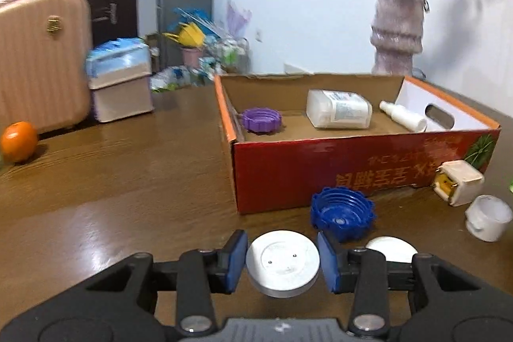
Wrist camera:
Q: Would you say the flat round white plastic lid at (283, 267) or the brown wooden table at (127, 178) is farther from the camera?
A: Farther: the brown wooden table
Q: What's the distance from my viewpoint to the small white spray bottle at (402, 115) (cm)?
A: I'd say 43.8 centimetres.
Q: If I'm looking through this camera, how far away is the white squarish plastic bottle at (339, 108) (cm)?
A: It's 39.7 centimetres away.
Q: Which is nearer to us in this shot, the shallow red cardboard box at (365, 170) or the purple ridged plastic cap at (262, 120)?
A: The shallow red cardboard box.
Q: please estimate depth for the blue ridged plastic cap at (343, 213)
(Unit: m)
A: The depth is 0.231 metres.
